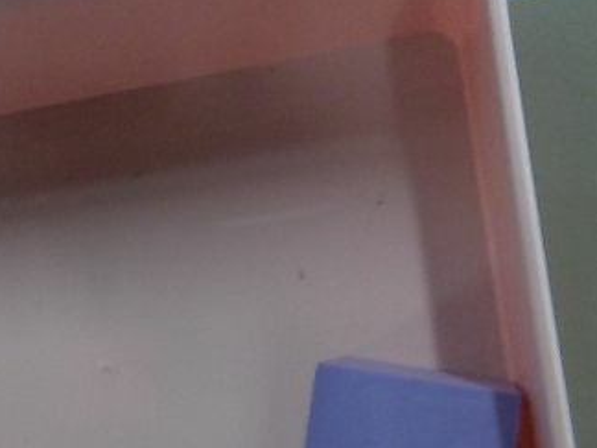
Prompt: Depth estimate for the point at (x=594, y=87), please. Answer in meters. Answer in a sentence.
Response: That's 0.309 m.

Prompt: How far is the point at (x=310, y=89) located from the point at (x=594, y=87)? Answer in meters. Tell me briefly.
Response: Approximately 0.105 m.

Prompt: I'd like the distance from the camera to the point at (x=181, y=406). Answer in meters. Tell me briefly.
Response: Somewhere near 0.328 m.

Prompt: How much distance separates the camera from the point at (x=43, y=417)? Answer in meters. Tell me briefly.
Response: Roughly 0.339 m.

